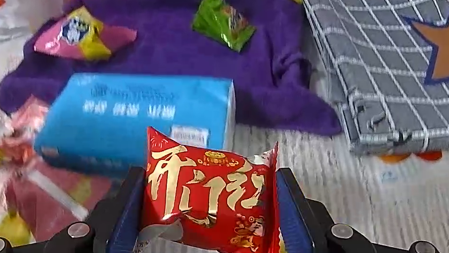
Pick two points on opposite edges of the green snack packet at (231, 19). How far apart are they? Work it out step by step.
True size ~ 7.7 cm
Opposite edges: (201, 3), (254, 31)
Apparent size = sqrt((254 - 201)**2 + (31 - 3)**2) = 60 px
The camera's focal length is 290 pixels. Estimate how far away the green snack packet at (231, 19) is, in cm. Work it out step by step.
Depth = focal length * true size / apparent size = 290 * 7.7 / 60 = 37.2 cm
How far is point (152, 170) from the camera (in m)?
0.105
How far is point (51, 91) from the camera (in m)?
0.287
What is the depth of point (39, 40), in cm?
32.0
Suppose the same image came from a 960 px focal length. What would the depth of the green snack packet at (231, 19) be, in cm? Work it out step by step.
Depth = focal length * true size / apparent size = 960 * 7.7 / 60 = 123.2 cm
